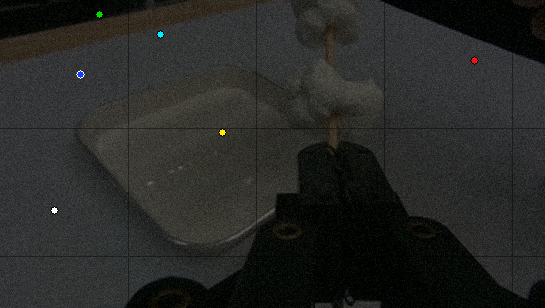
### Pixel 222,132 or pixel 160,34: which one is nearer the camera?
Pixel 222,132.

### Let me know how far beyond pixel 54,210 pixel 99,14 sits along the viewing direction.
Roughly 1.622 metres.

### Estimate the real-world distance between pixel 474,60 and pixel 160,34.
Roughly 0.366 metres.

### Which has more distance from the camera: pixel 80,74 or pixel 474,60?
Pixel 474,60.

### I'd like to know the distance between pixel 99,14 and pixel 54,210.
Roughly 1.913 metres.

